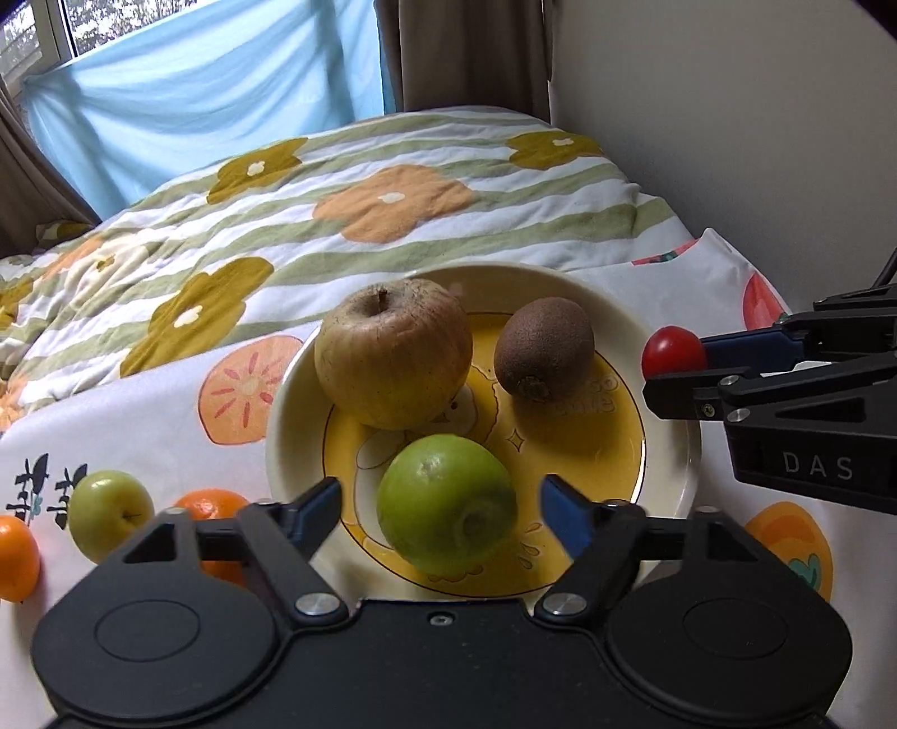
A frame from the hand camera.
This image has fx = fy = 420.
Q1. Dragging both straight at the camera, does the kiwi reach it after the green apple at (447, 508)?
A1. yes

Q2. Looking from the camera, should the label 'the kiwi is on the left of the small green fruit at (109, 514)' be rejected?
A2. yes

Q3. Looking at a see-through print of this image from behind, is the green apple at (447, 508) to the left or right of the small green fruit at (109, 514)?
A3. left

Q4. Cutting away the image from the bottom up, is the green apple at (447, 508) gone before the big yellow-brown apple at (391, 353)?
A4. yes

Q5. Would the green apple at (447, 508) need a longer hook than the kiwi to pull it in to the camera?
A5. no

